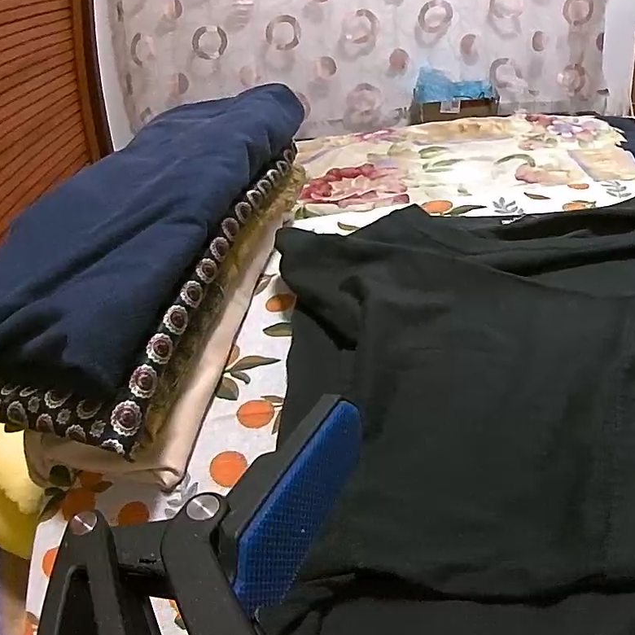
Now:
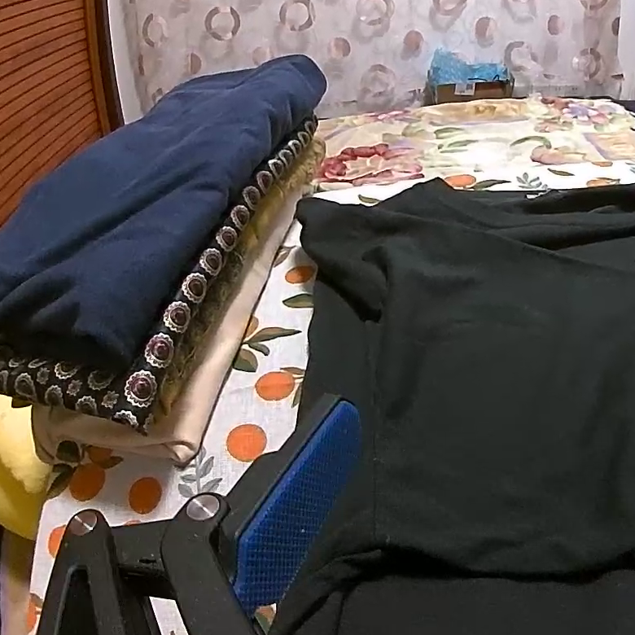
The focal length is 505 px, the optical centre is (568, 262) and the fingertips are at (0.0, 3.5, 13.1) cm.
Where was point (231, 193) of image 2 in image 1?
[210, 225]
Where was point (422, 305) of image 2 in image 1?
[395, 333]
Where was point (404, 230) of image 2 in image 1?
[378, 259]
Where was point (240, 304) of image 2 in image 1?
[222, 332]
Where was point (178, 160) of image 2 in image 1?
[155, 195]
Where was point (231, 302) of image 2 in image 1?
[213, 331]
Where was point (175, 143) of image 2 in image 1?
[153, 176]
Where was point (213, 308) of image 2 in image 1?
[196, 338]
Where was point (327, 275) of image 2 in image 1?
[305, 304]
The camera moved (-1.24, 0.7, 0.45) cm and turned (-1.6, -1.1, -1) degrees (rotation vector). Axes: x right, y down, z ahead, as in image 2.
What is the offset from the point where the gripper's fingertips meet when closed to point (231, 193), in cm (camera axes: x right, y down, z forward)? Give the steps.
Same point in image 1: (210, 225)
Lens distortion: too large to triangulate
Estimated depth: about 21.2 cm
Right of the camera: about -17.1 cm
Down from the camera: about -3.5 cm
From the fingertips = (right, down, depth) - fingertips = (-17.1, -3.5, 21.2) - (0.0, 3.5, 13.1) = (-17.1, -7.0, 8.1) cm
Is that point where the fingertips would close? no
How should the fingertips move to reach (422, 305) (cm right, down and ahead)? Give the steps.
Same point in image 1: (395, 333)
Lens distortion: too large to triangulate
Estimated depth: about 24.3 cm
Right of the camera: about -7.2 cm
Down from the camera: about 2.2 cm
From the fingertips = (right, down, depth) - fingertips = (-7.2, 2.2, 24.3) - (0.0, 3.5, 13.1) = (-7.2, -1.3, 11.2) cm
Is that point where the fingertips would close? no
